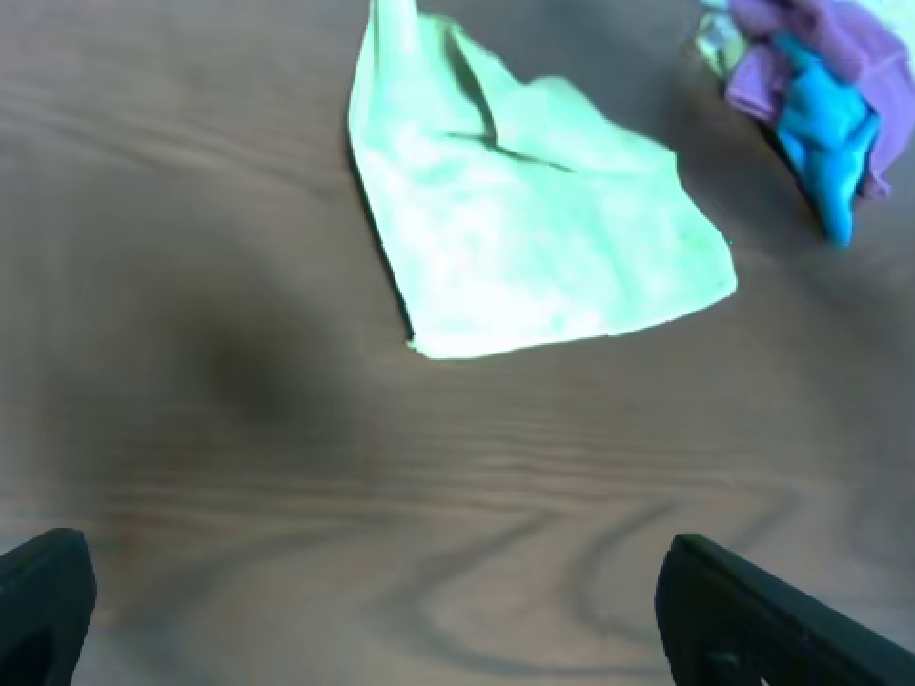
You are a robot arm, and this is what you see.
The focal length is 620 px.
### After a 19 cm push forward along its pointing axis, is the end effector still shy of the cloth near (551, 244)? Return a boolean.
true

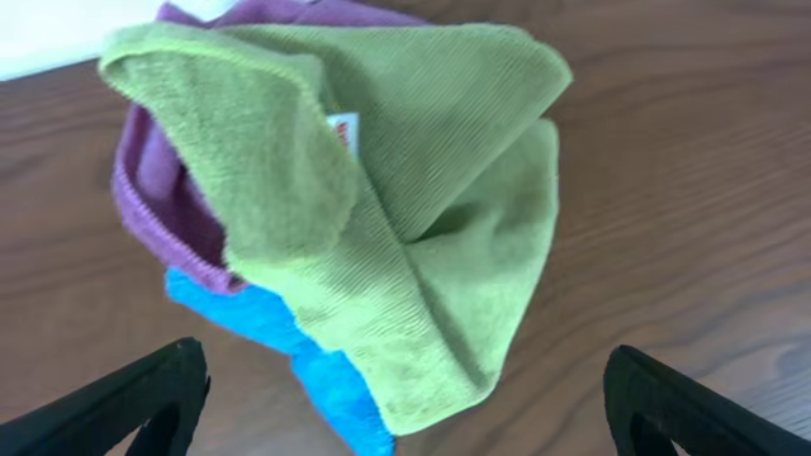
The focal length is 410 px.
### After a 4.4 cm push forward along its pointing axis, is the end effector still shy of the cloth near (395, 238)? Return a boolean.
true

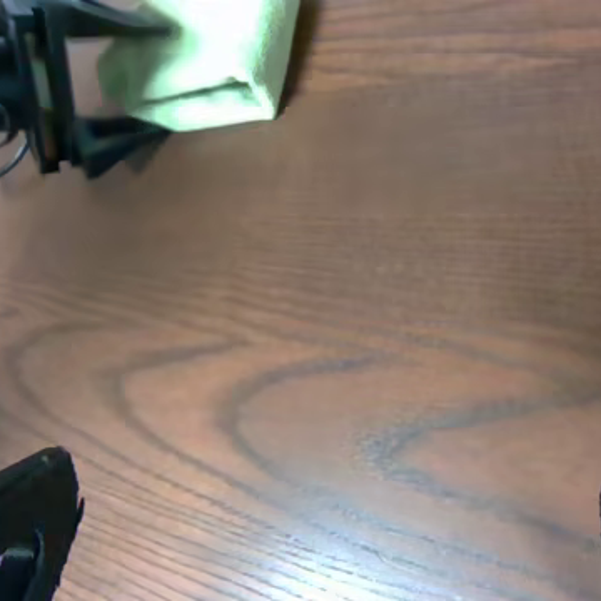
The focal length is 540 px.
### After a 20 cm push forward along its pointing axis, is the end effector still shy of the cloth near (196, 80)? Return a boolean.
true

